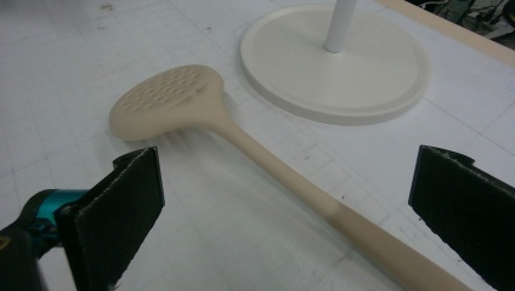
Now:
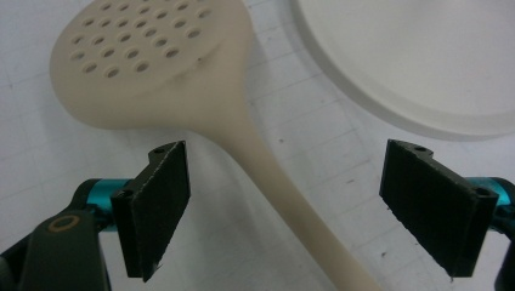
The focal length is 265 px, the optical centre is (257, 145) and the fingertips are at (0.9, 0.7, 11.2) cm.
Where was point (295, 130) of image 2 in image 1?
[263, 136]
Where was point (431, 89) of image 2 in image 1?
[340, 98]
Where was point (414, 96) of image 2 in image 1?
[331, 103]
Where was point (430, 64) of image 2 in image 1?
[336, 86]
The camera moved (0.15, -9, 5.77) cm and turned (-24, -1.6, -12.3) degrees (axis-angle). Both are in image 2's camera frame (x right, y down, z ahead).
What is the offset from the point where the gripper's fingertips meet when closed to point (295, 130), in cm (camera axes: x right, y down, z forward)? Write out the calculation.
Same point in image 1: (263, 136)
Lens distortion: small
Corrected for the turn = (263, 136) rotated by (24, 1.6, 12.3) degrees = (286, 20)
Shift in y = 20 - 130 = -110 px
Pixels from centre = 20 - 145 = -125 px
Depth = (focal length * move down - pixels from centre * move ahead) / shift = (265 * (-9) - (-125) * 5.77) / (-110) = (-2385 - (-721.25)) / (-110) = -1663.75 / (-110) = 15.1 cm
Right of the camera = (x - centre x) * depth / focal length = (295 - 257) * 15.1 / 265 = 2.2 cm
Down from the camera = (y - centre y) * depth / focal length = (130 - 145) * 15.1 / 265 = -0.9 cm
Offset = (right, down, depth) - fingertips = (2.2, -0.9, 15.1) - (0.9, 0.7, 11.2) = (1.3, -1.6, 3.9) cm
Would closing now pinch that exact spot? no
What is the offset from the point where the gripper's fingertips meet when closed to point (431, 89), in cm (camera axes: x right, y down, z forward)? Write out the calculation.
Same point in image 1: (340, 98)
Lens distortion: small
Corrected for the turn = (340, 98) rotated by (24, 1.6, 12.3) degrees = (386, -9)
Shift in y = -9 - 89 = -98 px
Pixels from centre = -9 - 145 = -154 px
Depth = (focal length * move down - pixels from centre * move ahead) / shift = (265 * (-9) - (-154) * 5.77) / (-98) = (-2385 - (-888.58)) / (-98) = -1496.42 / (-98) = 15.3 cm
Right of the camera = (x - centre x) * depth / focal length = (431 - 257) * 15.3 / 265 = 10.0 cm
Down from the camera = (y - centre y) * depth / focal length = (89 - 145) * 15.3 / 265 = -3.2 cm
Offset = (right, down, depth) - fingertips = (10.0, -3.2, 15.3) - (0.9, 0.7, 11.2) = (9.1, -3.9, 4.1) cm
Would closing now pinch that exact spot? no
